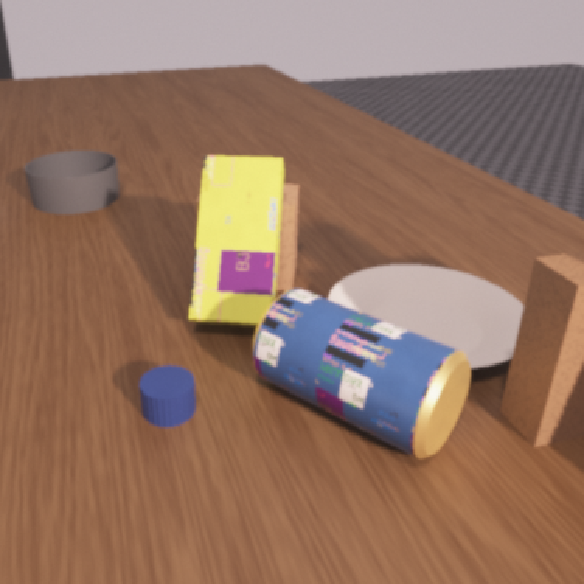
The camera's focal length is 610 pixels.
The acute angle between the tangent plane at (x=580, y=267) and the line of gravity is 90 degrees.
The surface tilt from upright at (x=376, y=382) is 33 degrees.
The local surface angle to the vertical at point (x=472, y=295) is 64 degrees.
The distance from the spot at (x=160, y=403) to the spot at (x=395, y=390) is 6 inches.
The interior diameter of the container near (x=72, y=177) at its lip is 4 inches.
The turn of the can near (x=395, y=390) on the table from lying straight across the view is 37 degrees.
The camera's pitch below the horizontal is 29 degrees.
